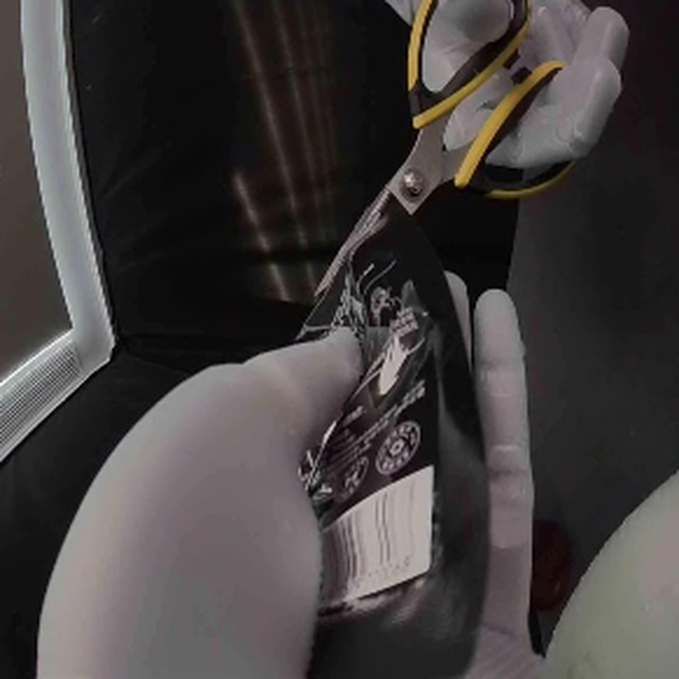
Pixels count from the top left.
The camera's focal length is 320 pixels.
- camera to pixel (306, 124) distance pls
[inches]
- 36.6 in, roughly.
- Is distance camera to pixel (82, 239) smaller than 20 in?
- no
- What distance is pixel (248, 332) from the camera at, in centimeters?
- It's roughly 124.5 cm from the lens.
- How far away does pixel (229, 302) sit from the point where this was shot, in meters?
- Somewhere near 1.206 m.
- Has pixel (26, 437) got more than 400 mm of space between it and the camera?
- yes
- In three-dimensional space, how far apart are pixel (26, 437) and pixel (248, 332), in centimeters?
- Looks like 101.4 cm.
